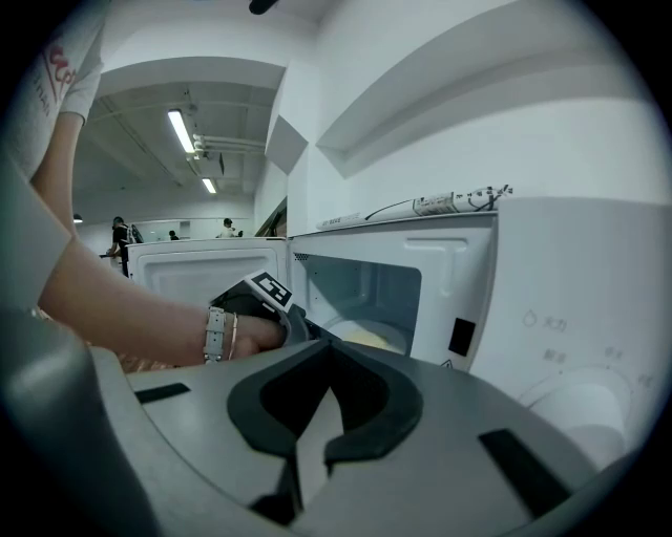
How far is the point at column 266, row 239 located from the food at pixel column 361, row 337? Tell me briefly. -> About 27.6 cm apart.
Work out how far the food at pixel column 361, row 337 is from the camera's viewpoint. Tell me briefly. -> Its depth is about 29.7 cm.
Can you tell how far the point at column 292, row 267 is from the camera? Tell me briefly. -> I'd estimate 33.6 cm.
